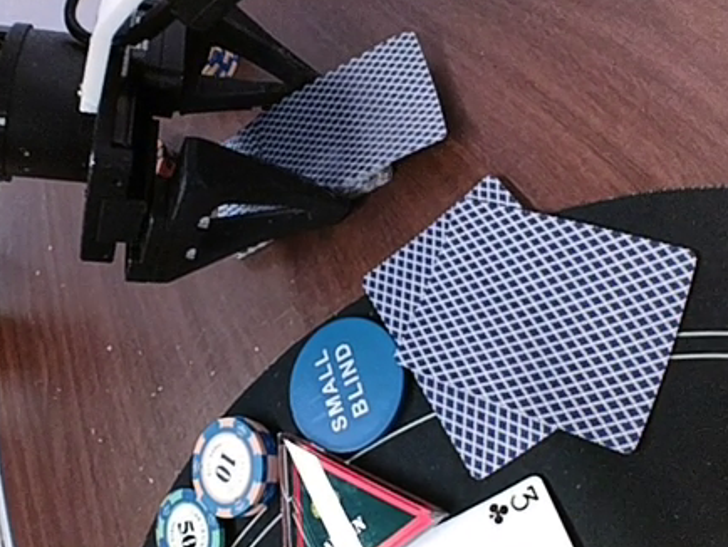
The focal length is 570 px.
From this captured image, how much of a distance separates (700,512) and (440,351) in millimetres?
95

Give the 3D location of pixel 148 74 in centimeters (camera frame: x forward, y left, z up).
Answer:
(17.5, 7.2, 6.8)

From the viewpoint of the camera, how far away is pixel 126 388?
27.9 centimetres

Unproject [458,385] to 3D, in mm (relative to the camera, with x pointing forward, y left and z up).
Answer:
(175, -30, -35)

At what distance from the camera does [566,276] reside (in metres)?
0.170

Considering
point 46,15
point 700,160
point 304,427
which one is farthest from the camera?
point 46,15

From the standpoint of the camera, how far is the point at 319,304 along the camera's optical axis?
0.225 meters

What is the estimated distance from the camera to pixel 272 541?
0.647 feet

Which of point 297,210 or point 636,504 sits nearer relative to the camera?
point 636,504

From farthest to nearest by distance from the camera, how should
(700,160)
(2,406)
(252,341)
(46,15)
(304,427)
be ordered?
(46,15), (2,406), (252,341), (304,427), (700,160)

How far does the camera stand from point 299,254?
0.239 m

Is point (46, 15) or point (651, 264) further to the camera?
point (46, 15)

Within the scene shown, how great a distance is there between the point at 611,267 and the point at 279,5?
25.5 centimetres

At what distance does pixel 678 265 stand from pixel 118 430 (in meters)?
0.267

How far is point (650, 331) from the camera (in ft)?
0.493

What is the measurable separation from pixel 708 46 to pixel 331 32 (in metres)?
0.184

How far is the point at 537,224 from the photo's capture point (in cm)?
17.9

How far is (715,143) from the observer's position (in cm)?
15.8

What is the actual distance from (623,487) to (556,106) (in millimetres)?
132

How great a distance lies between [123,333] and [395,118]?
188 millimetres

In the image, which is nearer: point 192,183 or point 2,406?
point 192,183

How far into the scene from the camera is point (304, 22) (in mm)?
295

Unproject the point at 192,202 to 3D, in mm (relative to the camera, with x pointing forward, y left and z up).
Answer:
(183, 57, 24)
